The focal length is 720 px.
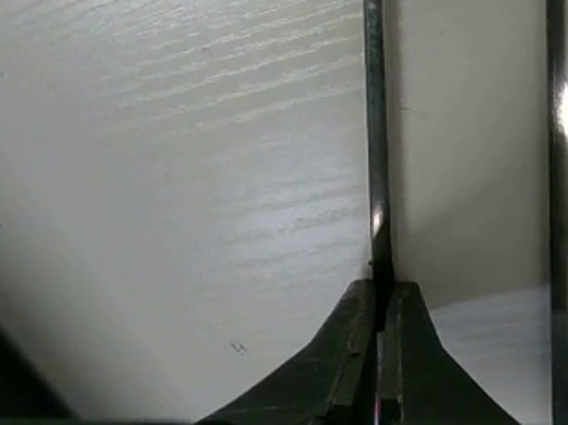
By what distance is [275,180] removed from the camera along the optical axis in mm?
141

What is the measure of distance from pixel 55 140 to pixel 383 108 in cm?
6.7

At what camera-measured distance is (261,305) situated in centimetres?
16.0

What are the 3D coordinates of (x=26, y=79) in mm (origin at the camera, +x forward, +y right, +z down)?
(146, -48, -25)

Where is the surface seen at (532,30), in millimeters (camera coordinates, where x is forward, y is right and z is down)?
(111, 40, -30)

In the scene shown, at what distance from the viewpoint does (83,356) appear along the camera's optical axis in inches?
7.28

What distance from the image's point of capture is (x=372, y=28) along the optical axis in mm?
119

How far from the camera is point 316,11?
121 mm

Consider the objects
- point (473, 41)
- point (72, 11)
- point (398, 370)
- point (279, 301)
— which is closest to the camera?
point (398, 370)

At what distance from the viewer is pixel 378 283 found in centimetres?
14.4

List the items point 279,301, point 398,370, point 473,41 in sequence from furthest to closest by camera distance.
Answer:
point 279,301
point 473,41
point 398,370

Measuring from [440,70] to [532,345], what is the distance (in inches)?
2.47

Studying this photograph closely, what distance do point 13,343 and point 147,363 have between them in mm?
35

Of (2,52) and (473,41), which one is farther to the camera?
(2,52)

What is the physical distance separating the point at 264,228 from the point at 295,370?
56 millimetres

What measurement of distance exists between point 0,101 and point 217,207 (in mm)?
46

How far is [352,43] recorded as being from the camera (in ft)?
0.400

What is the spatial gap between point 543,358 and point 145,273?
0.288 feet

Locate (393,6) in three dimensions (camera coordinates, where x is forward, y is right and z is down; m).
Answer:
(0.116, 0.018, -0.034)

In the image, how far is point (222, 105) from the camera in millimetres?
136

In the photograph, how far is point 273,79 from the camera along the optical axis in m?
0.130

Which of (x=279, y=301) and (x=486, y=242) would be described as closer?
(x=486, y=242)

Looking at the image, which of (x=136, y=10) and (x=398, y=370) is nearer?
(x=398, y=370)
